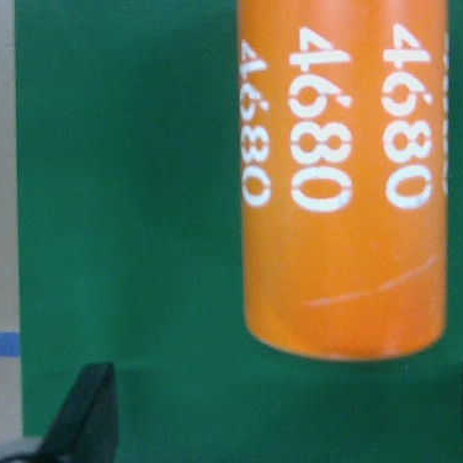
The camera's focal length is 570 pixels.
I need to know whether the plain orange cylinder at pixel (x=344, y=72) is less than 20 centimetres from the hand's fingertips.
Yes
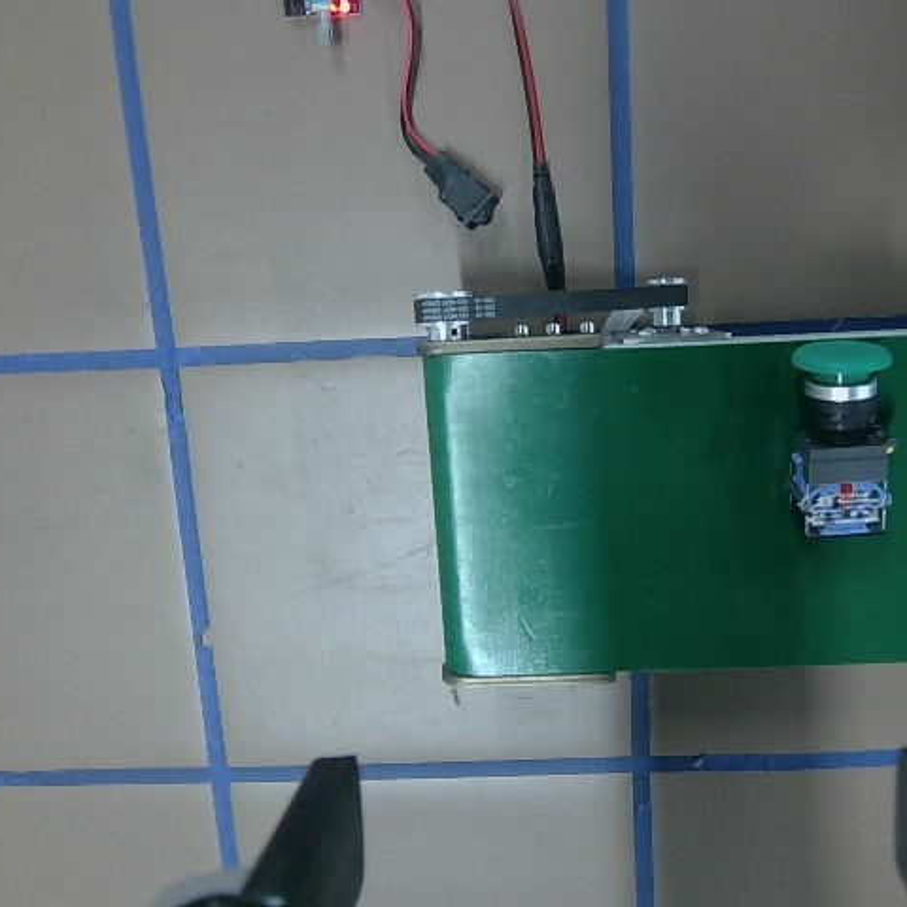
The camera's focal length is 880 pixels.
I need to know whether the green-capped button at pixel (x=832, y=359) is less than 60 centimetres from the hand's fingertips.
Yes
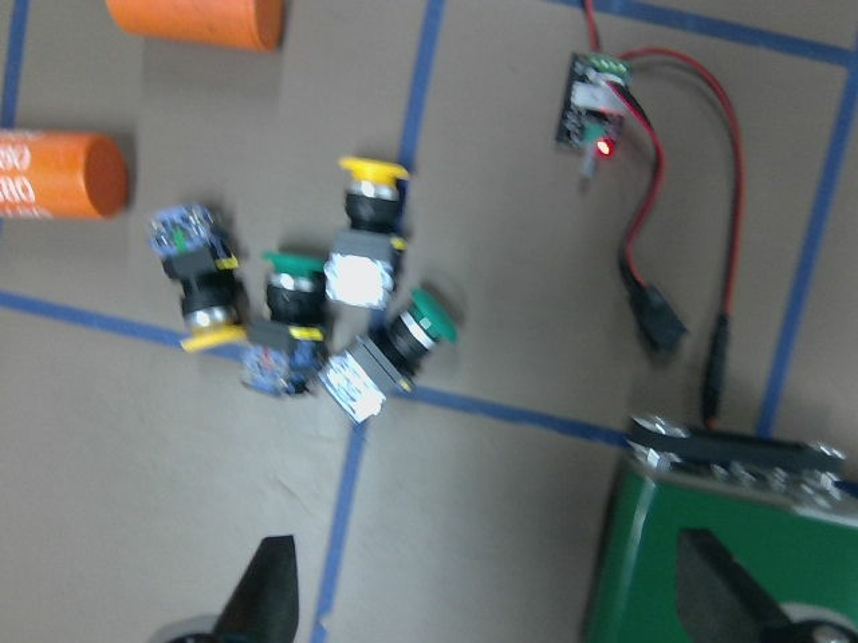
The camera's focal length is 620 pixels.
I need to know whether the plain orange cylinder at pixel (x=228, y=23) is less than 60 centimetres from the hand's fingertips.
Yes
